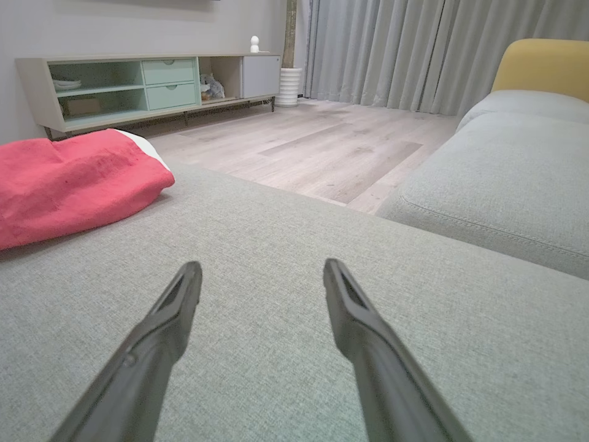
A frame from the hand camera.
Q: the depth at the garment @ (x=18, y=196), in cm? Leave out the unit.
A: 23.7
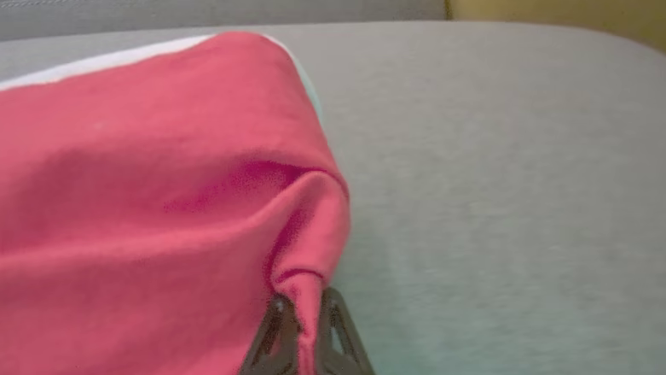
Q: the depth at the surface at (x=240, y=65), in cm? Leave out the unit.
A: 17.2
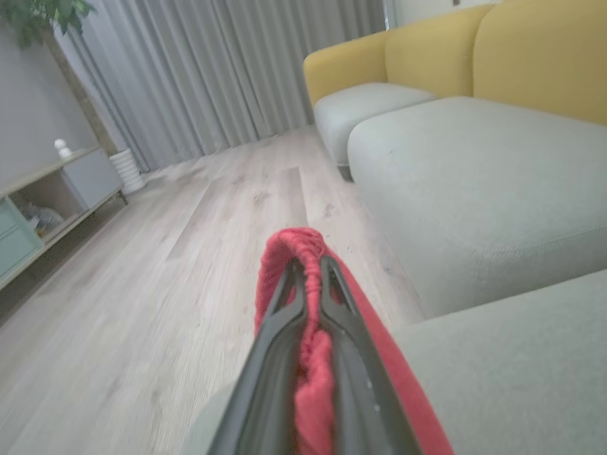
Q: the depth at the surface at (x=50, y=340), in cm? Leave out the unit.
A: 119.8
